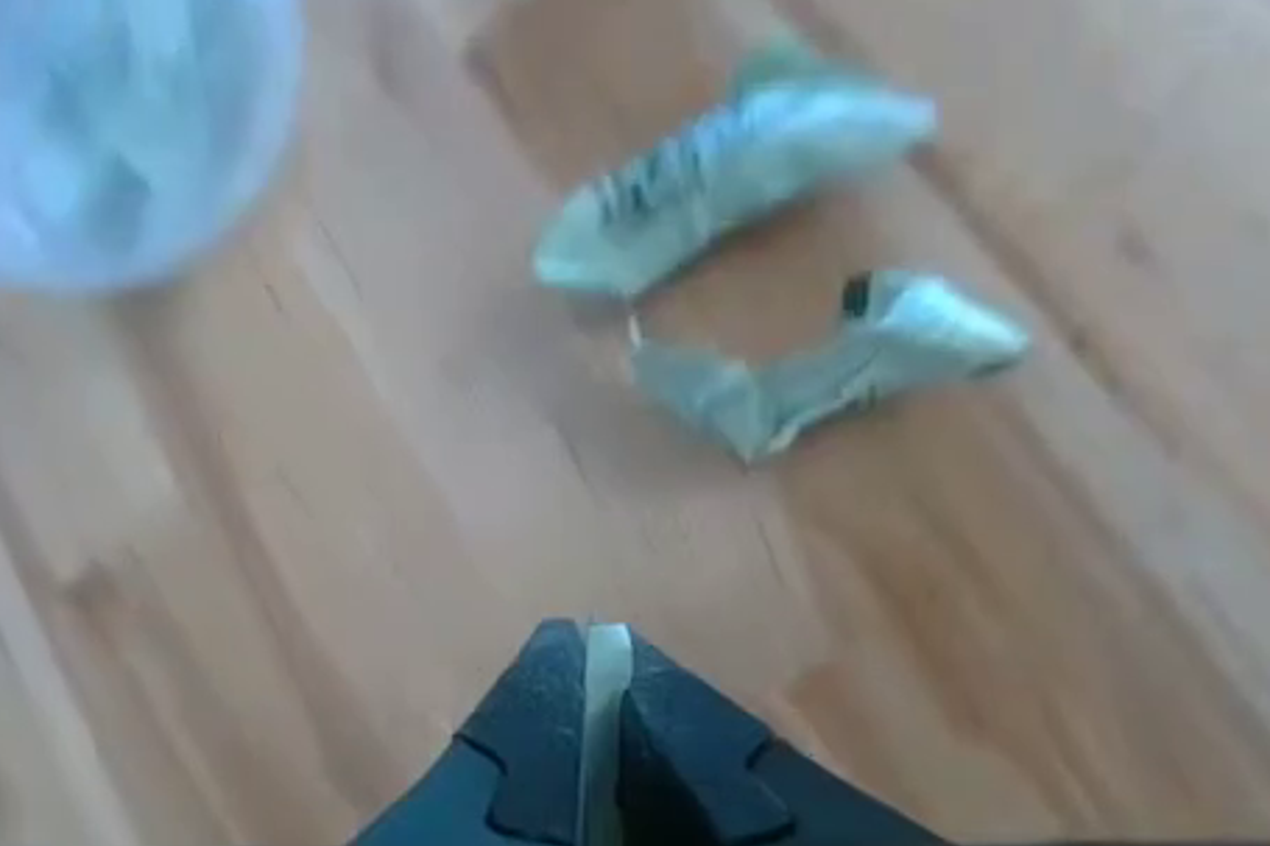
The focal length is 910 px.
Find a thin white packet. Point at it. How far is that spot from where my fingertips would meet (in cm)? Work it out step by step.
Where the fingertips would meet: at (604, 657), depth ≈ 10.9 cm
Thin white packet: at (922, 336), depth ≈ 12.5 cm
Ahead = object depth - fingertip depth = 12.5 - 10.9 = 1.6 cm
Right of the fingertips ≈ 4.6 cm
Down from the fingertips ≈ -4.2 cm
Distance = √(ahead² + right² + down²) = √(1.6² + 4.6² + (-4.2)²) = 6.4 cm
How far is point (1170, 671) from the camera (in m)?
0.118
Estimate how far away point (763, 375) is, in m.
0.137
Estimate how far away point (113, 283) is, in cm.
18.0
